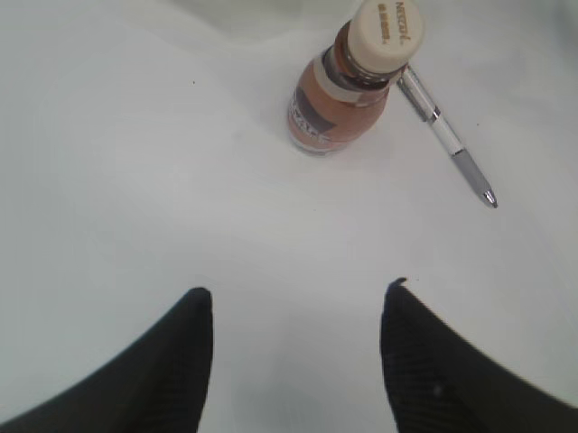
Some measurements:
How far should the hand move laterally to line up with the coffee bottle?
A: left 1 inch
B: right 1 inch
B: right 1 inch
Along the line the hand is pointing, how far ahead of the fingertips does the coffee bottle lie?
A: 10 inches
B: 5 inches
B: 5 inches
